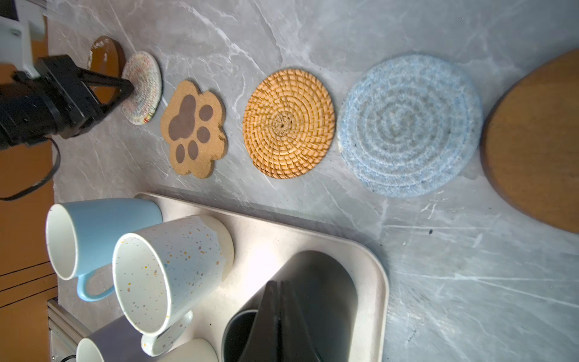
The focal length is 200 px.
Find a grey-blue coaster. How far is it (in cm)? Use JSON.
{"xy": [411, 122], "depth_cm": 16.5}
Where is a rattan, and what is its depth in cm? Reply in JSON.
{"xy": [288, 117], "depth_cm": 21.4}
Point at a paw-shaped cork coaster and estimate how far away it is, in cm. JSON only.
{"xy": [194, 116], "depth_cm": 27.2}
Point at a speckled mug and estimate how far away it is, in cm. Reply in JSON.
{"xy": [172, 259], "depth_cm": 17.7}
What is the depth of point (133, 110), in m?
0.329
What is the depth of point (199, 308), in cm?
29.1
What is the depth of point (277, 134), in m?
0.220
